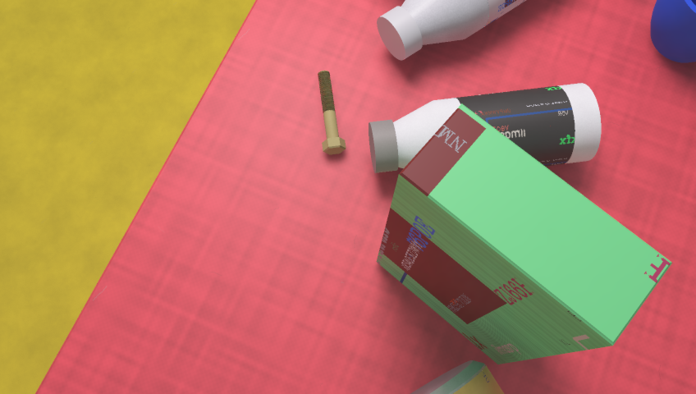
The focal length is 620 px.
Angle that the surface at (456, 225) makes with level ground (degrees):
89
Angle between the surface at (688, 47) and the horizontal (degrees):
82
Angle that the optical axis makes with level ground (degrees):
73
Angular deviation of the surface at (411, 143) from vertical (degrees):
59
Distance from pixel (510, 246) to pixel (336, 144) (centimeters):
18.5
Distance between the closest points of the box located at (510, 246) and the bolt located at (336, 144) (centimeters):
5.9
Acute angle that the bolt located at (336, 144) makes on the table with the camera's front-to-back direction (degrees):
9
